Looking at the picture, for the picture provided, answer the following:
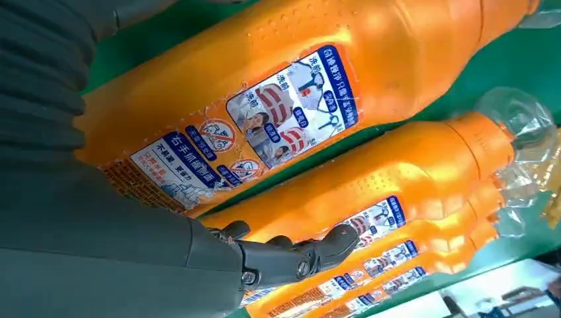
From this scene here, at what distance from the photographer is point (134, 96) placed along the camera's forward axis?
11.3cm

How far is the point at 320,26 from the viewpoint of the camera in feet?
0.358

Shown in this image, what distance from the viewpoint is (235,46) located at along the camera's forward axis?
0.362 feet

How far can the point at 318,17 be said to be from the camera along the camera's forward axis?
0.109m

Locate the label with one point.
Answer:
(292, 106)

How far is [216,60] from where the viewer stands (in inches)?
4.36

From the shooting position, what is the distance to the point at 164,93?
0.113 m

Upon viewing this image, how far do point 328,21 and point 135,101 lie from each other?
8.2 cm

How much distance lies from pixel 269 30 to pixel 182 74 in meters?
0.038

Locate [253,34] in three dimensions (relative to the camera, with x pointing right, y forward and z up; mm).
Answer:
(-11, 110, 49)

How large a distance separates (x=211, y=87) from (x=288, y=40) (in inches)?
1.39

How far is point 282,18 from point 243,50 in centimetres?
1.9

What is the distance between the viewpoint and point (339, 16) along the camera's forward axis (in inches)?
4.30

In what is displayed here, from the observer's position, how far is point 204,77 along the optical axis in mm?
112

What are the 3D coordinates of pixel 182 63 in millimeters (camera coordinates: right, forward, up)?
(-38, 111, 38)
